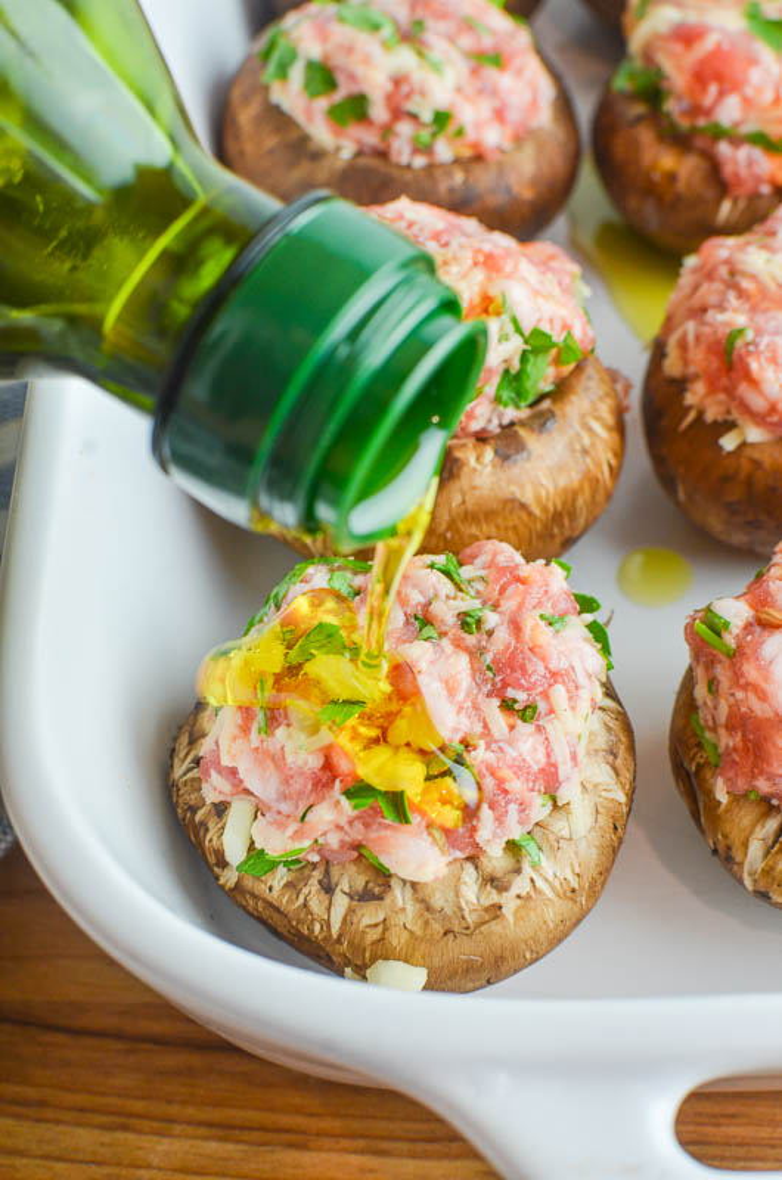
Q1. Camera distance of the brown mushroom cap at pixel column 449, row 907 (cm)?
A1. The depth is 22cm.

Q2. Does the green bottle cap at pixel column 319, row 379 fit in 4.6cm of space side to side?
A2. yes

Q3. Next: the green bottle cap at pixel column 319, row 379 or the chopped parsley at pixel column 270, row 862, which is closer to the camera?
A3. Should be the green bottle cap.

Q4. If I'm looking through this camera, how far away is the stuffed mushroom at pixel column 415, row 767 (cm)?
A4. Somewhere near 21cm.

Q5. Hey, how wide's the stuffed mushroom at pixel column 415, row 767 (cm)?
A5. Around 5cm, I'd say.

